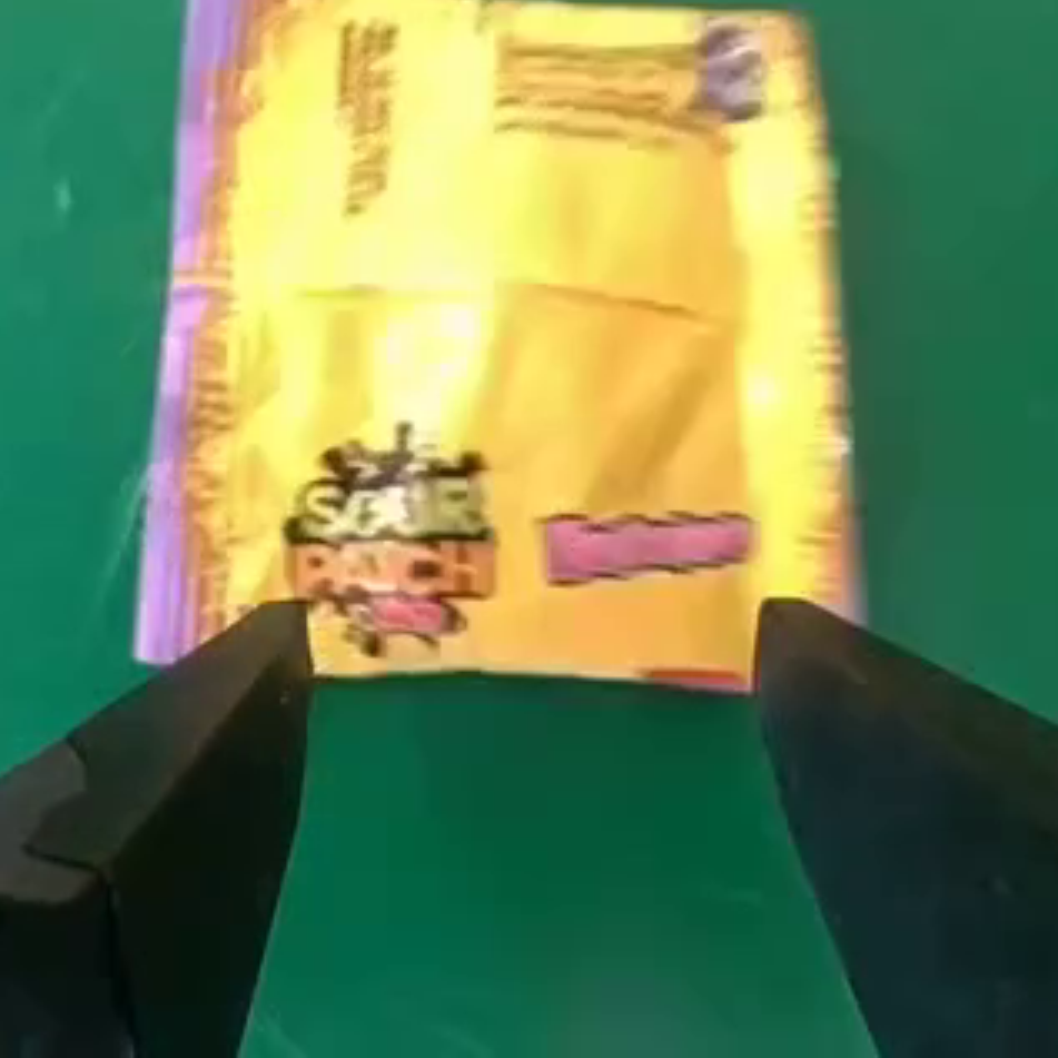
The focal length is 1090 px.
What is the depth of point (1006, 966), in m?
0.07
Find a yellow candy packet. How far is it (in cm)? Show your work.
Position in the image: (502, 422)
Edge pixels: (492, 670), (542, 1)
Span in pixels = √((542 - 492)² + (670 - 1)²) = 671 px
Real span ≈ 8.0 cm
Distance = focal length · real span / span in pixels = 1090 · 8.0 / 671 = 13.0 cm
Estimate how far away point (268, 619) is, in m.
0.10
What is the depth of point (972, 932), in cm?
7.1
